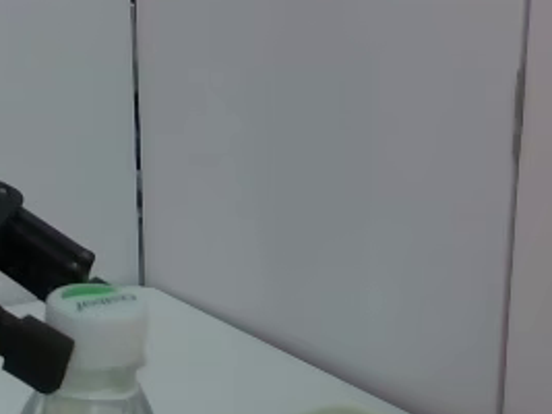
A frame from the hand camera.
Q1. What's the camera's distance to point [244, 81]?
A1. around 0.883 m

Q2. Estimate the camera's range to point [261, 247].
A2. around 0.896 m

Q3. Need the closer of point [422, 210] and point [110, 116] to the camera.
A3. point [422, 210]

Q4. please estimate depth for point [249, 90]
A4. around 0.880 m

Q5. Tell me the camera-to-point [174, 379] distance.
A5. around 0.823 m

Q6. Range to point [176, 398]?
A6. around 0.794 m

